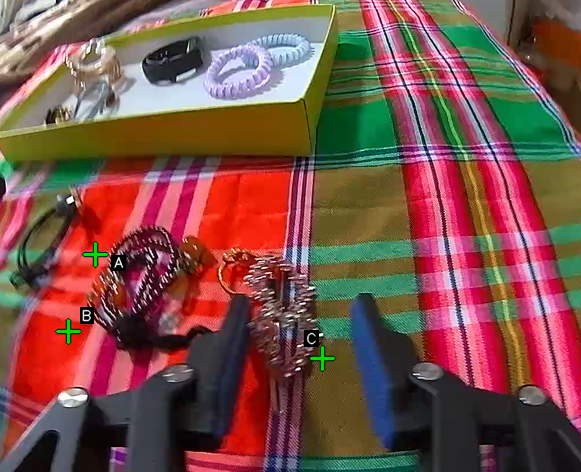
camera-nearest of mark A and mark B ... mark B
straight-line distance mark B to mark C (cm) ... 11.5
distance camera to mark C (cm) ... 12.0
